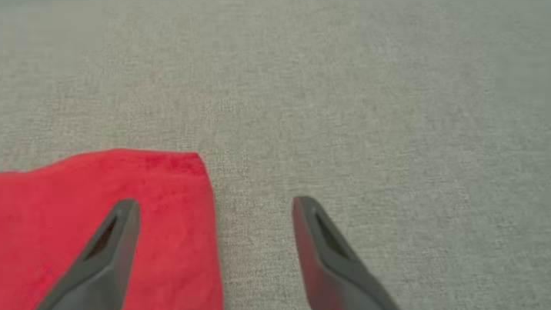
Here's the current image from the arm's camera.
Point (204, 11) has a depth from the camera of 335 mm.
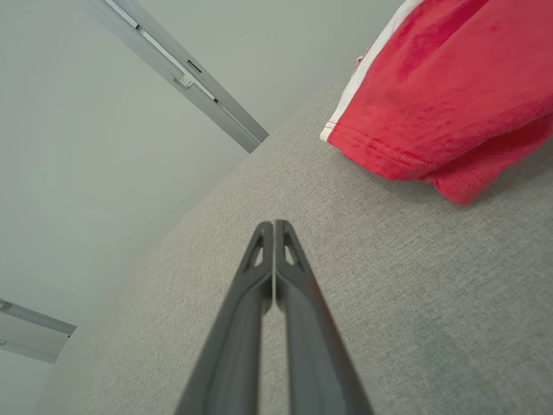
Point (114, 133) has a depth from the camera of 667 mm.
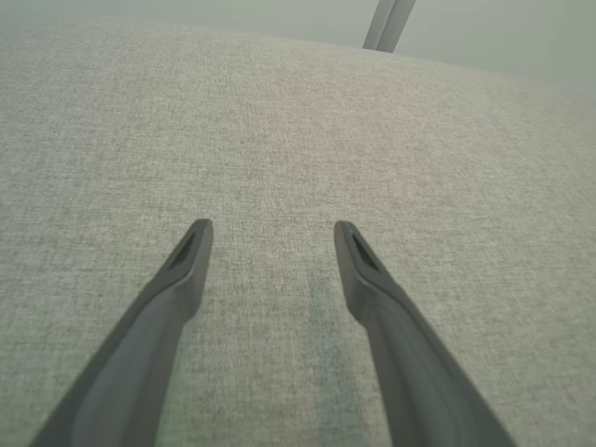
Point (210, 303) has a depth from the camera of 103 mm.
